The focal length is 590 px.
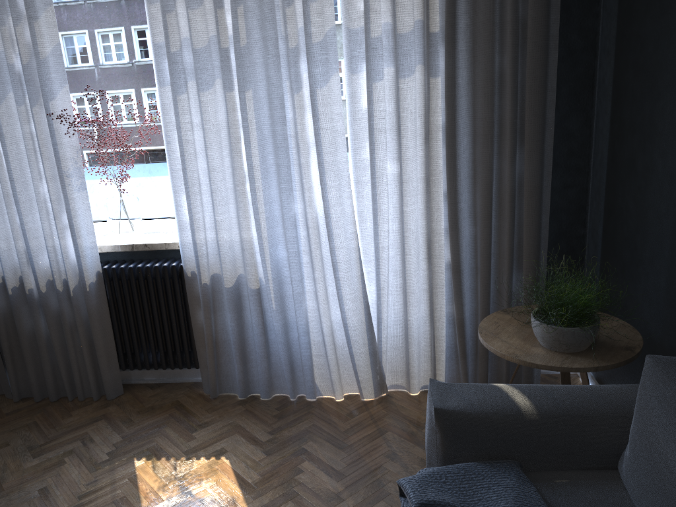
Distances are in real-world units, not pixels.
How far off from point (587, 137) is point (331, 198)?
50.4 inches

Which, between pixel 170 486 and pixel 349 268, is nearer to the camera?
pixel 170 486

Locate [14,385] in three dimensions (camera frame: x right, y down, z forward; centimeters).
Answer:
(-178, 67, 322)

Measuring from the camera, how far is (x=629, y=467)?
5.13ft

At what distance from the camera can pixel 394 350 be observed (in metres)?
3.06

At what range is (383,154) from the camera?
271cm

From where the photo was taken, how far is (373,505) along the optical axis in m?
2.28

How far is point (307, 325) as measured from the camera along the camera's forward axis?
297 centimetres

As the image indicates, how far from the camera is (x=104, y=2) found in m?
3.01

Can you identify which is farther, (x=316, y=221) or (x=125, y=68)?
(x=125, y=68)

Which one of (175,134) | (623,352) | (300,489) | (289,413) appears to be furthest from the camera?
(289,413)

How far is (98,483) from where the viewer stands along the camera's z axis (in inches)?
99.2

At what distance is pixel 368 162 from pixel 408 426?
1271mm

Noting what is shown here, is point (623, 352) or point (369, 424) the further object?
point (369, 424)

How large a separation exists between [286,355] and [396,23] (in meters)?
1.68

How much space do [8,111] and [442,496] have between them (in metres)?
2.60

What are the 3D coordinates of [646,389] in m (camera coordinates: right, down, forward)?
(0.83, 0.34, 1.57)

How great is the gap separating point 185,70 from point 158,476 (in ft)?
5.98

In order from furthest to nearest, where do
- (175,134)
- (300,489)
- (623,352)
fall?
(175,134)
(300,489)
(623,352)

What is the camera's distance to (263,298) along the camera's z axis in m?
3.00

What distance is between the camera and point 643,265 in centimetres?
234

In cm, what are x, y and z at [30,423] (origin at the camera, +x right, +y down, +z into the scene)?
(-159, 83, 303)

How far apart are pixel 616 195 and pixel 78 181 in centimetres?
254
